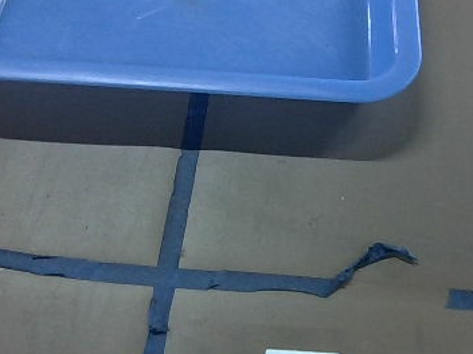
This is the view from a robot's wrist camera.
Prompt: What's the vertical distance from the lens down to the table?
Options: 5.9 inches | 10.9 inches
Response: 10.9 inches

